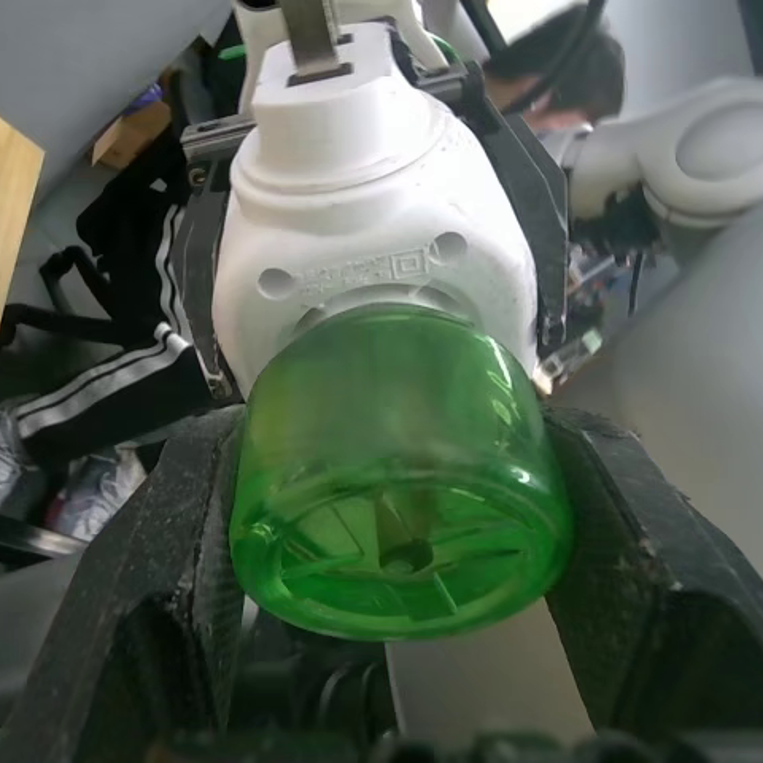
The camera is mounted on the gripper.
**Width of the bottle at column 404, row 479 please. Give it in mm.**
My estimate is 38 mm.

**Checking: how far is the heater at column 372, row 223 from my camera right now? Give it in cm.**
Depth: 9.3 cm.

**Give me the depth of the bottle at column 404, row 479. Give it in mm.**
The camera is 68 mm from the bottle at column 404, row 479.

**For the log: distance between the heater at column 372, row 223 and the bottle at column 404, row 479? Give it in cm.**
4.2 cm

